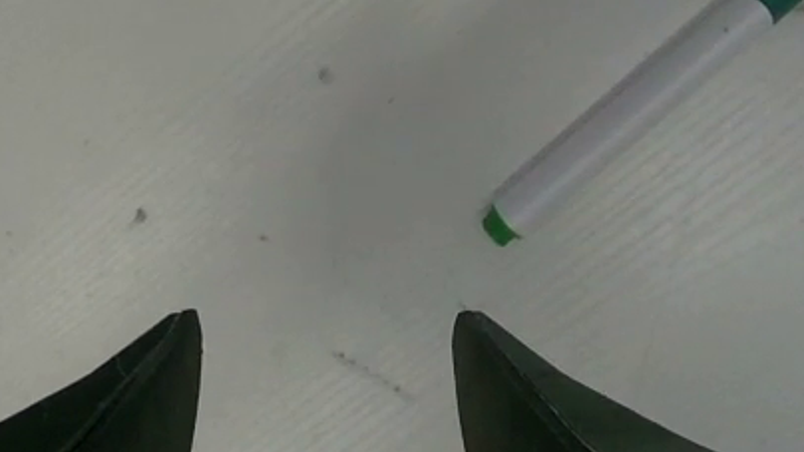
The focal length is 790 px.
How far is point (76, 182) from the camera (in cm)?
25.0
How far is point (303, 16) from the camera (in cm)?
22.7
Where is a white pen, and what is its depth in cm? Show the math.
Pixel: (635, 114)
Edges: (656, 50), (691, 91)
Apparent span = √((691 - 656)² + (91 - 50)²) = 54 px
Physical span ≈ 1.5 cm
Depth = focal length × physical span / apparent span = 790 × 1.5 / 54 = 21.9 cm
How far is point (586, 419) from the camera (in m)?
0.09
